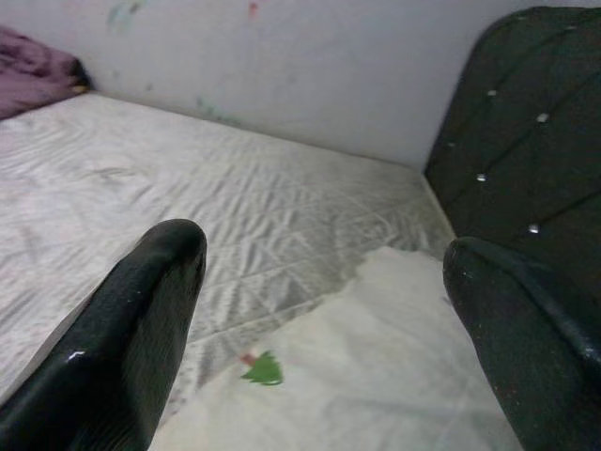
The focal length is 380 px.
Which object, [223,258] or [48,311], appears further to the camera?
[223,258]

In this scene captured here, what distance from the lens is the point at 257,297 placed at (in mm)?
673

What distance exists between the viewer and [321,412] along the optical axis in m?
0.34

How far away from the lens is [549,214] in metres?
0.69

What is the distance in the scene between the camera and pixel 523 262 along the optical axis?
7.8 cm

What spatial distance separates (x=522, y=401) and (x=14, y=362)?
1.949 ft

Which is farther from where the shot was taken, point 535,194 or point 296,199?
point 296,199

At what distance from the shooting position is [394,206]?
1.11 m

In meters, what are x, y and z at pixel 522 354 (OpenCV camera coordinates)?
(0.041, 0.025, 0.070)

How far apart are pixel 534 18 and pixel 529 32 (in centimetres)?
5.7

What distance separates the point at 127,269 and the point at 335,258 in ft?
2.51

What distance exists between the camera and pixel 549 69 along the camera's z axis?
0.79m

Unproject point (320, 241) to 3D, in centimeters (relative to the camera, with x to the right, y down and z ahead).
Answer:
(3.8, 4.3, 86.9)

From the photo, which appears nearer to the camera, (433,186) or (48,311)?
(48,311)

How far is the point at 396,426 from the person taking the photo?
1.097 ft

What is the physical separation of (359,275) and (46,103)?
1.16 meters

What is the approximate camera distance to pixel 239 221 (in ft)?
2.84

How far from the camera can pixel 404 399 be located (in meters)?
0.36

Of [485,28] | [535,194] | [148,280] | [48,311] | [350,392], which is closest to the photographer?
[148,280]

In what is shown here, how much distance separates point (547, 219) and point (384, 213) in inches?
16.79

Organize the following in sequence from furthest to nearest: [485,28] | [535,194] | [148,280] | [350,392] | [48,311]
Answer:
1. [485,28]
2. [535,194]
3. [48,311]
4. [350,392]
5. [148,280]

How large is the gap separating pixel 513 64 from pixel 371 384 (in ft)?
2.94

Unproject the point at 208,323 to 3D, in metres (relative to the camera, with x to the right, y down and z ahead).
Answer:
(-0.149, 0.158, 0.598)
